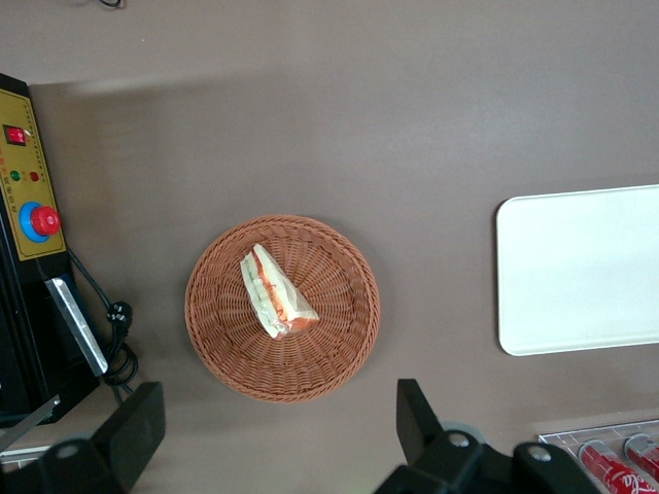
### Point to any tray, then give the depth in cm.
(x=579, y=269), 64.6 centimetres

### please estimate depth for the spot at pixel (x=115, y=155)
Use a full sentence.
The picture puts the spot at pixel (x=115, y=155) at a depth of 61.2 centimetres.

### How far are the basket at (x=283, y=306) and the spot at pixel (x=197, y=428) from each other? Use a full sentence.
The distance separating the basket at (x=283, y=306) and the spot at pixel (x=197, y=428) is roughly 31.1 centimetres.

